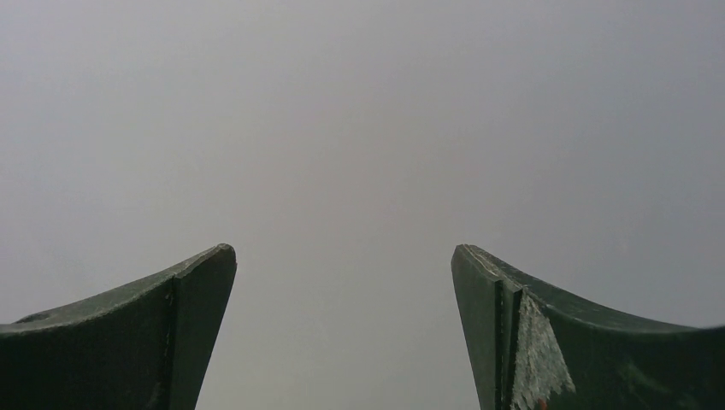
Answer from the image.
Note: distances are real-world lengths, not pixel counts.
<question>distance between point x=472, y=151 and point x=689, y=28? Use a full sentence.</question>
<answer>The vector from point x=472, y=151 to point x=689, y=28 has a length of 23.7 centimeters.</answer>
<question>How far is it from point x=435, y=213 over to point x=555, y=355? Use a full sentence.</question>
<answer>Measured point to point, point x=435, y=213 and point x=555, y=355 are 36.7 centimeters apart.</answer>
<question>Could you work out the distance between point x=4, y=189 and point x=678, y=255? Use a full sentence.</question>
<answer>The straight-line distance between point x=4, y=189 and point x=678, y=255 is 81.8 centimeters.</answer>
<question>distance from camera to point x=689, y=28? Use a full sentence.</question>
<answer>In camera coordinates, point x=689, y=28 has a depth of 36.4 centimeters.</answer>
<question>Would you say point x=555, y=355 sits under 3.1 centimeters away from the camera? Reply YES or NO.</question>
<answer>NO</answer>
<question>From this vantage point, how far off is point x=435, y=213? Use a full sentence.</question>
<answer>From the viewpoint of this photo, point x=435, y=213 is 43.6 centimeters away.</answer>
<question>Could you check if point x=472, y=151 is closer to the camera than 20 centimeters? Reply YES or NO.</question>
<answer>NO</answer>
